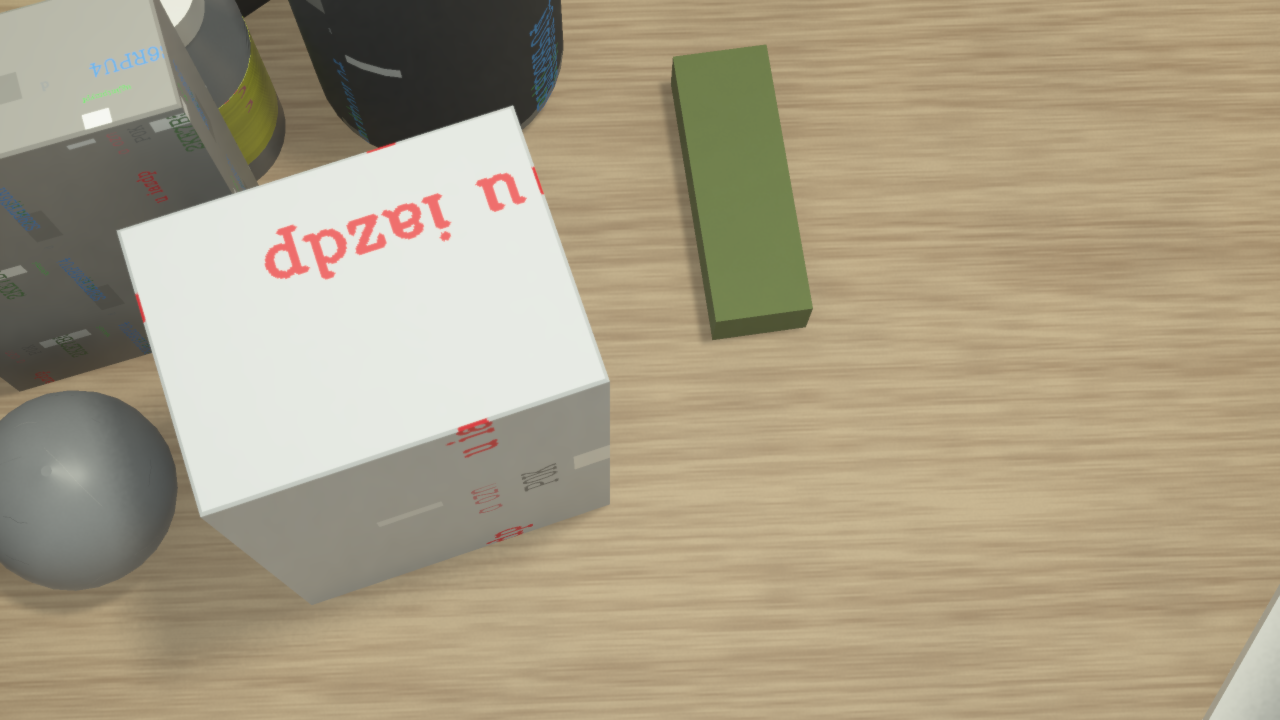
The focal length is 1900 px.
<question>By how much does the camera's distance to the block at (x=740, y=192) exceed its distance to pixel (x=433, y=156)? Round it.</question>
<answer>Depth difference is 0.14 m.</answer>
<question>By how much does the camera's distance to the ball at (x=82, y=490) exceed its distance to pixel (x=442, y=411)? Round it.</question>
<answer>Depth difference is 0.10 m.</answer>
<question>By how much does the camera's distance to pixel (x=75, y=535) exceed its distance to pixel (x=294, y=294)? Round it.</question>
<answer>Depth difference is 0.09 m.</answer>
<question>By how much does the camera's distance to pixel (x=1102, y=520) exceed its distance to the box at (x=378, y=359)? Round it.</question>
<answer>Depth difference is 0.15 m.</answer>
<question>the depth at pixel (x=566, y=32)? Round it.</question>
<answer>Roughly 0.61 m.</answer>
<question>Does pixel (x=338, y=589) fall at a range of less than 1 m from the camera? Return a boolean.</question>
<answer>true</answer>
